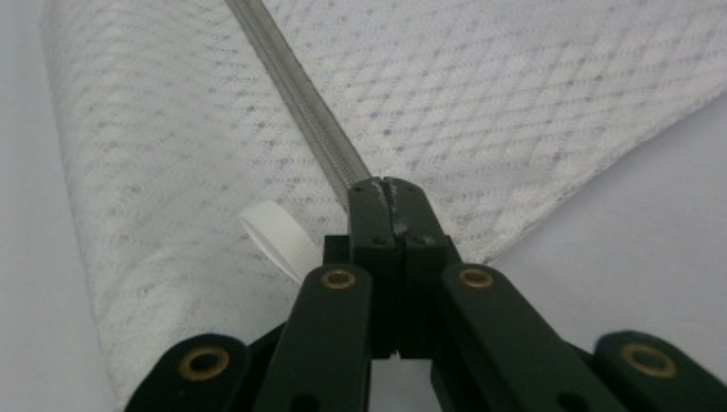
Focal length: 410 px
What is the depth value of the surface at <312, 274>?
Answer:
7.1 centimeters
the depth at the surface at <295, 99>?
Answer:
11.9 centimeters
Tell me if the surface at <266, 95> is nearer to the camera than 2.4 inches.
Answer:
no
